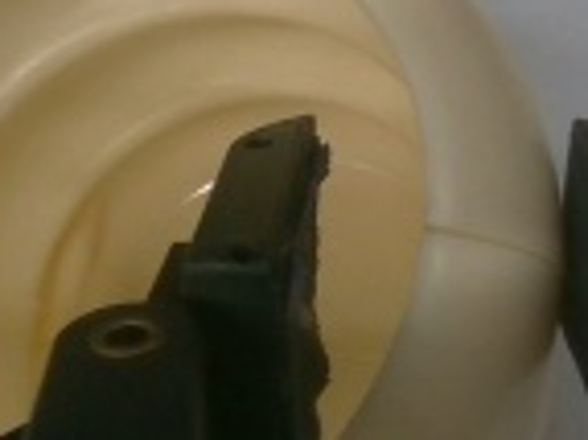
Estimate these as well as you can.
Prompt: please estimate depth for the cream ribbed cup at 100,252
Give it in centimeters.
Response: about 15.5 centimeters

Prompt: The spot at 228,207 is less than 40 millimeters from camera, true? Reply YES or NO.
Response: NO

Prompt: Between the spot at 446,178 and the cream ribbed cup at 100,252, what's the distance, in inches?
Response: about 3.5 inches

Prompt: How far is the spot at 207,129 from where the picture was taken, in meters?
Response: about 0.150 meters

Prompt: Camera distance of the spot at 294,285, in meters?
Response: about 0.077 meters

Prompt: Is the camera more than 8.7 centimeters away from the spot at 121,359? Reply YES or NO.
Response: NO

